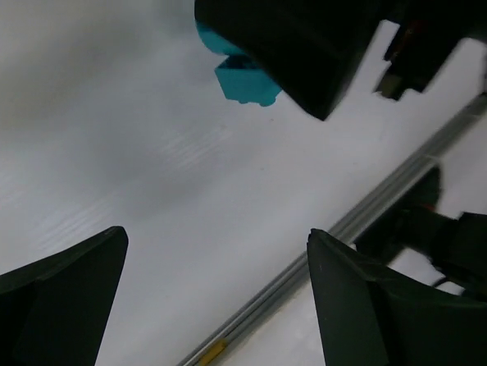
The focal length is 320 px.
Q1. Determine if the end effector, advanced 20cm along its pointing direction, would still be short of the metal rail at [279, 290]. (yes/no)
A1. no

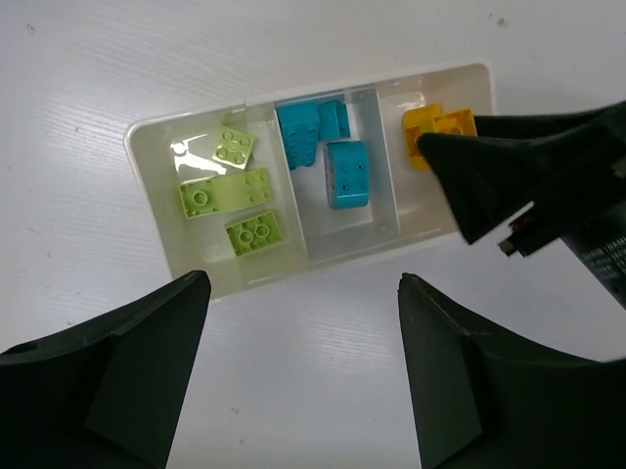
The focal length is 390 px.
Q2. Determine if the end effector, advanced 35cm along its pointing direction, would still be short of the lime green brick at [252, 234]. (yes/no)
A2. no

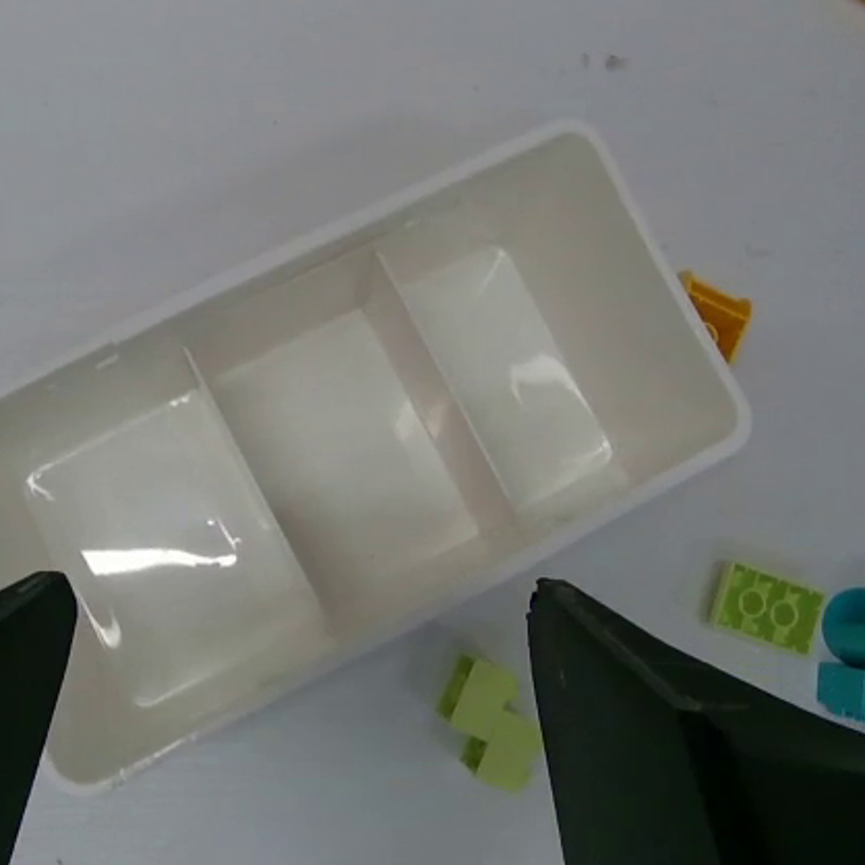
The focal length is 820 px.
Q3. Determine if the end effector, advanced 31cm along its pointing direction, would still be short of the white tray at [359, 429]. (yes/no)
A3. no

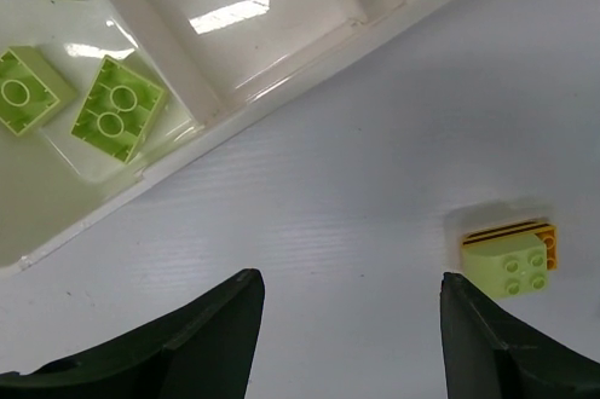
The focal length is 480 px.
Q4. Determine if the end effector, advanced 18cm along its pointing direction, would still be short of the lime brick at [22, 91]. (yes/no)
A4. no

